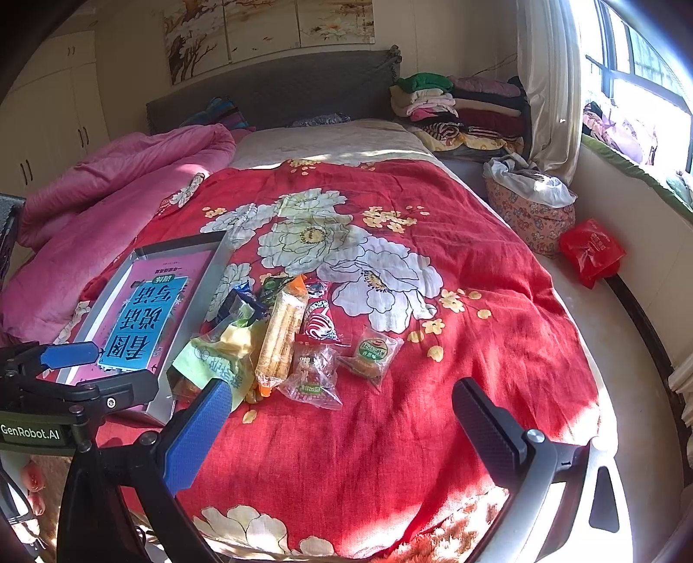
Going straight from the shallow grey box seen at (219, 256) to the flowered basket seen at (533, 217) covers 1338 millimeters.
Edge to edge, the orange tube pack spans 24 millimeters.
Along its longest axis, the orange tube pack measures 106 millimeters.
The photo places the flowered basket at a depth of 1010 millimeters.
